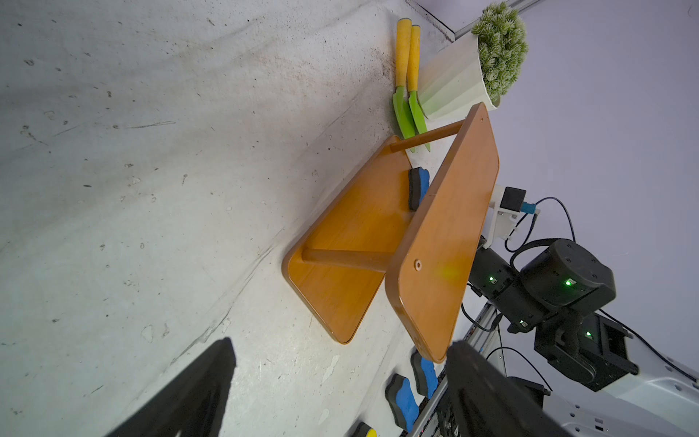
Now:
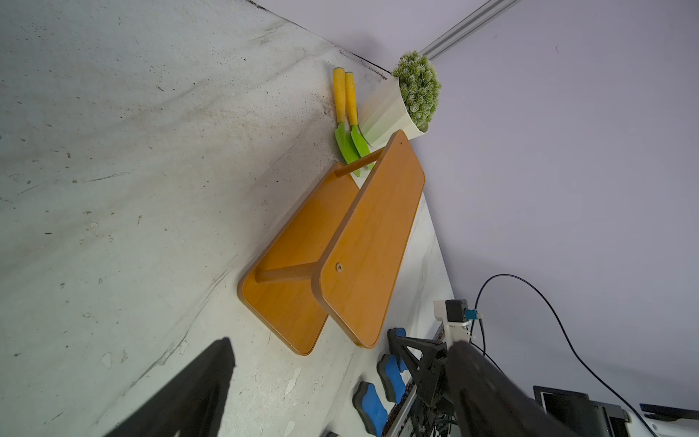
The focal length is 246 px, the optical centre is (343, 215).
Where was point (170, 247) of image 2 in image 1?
[216, 214]
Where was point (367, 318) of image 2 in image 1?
[438, 328]
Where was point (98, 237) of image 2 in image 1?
[140, 195]
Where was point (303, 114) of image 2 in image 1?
[361, 72]
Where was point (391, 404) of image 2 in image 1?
[421, 398]
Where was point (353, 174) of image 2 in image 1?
[409, 150]
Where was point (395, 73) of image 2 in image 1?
[475, 29]
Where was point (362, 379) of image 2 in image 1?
[395, 371]
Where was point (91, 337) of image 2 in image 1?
[132, 307]
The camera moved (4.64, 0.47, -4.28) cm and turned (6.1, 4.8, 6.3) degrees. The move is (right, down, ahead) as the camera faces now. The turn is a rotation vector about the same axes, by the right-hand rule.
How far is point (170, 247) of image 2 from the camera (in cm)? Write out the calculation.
Match in image 1: (216, 214)
Lens distortion: small
With the camera's turn undone = (216, 214) rotated by (-6.1, -4.8, -6.3) degrees = (190, 257)
Parallax in x = 190 - 170 = 20 px
Pixels from centre = 190 - 343 = -153 px
Depth = (focal length * move right - pixels from centre * move ahead) / parallax = (246 * 4.64 - (-153) * (-4.28)) / 20 = (1141.44 - 654.84) / 20 = 486.6 / 20 = 24.3 cm
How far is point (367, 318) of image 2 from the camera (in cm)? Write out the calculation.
Match in image 1: (438, 328)
Lens distortion: small
With the camera's turn undone = (438, 328) rotated by (-6.1, -4.8, -6.3) degrees = (433, 347)
Parallax in x = 433 - 367 = 66 px
Pixels from centre = 433 - 343 = 90 px
Depth = (focal length * move right - pixels from centre * move ahead) / parallax = (246 * 4.64 - 90 * (-4.28)) / 66 = (1141.44 - (-385.2)) / 66 = 1526.64 / 66 = 23.1 cm
